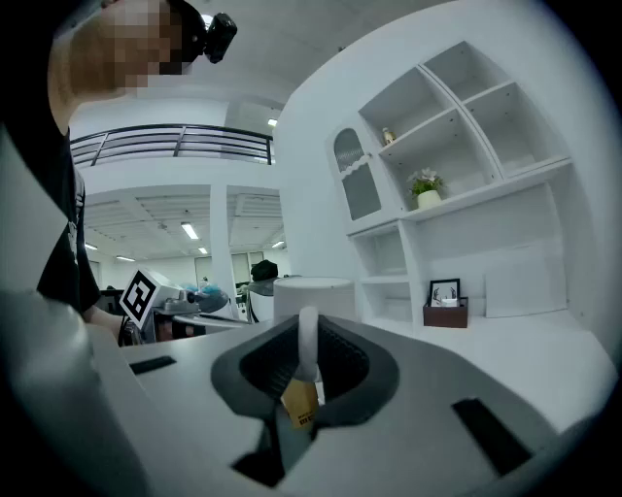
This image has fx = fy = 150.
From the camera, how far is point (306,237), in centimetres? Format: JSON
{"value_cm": 160.9}
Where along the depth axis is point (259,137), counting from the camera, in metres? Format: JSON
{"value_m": 2.381}
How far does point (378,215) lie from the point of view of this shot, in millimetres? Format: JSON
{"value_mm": 608}
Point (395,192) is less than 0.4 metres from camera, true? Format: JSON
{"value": false}
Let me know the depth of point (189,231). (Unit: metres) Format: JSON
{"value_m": 2.749}
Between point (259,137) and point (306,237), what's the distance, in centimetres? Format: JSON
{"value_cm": 237.8}
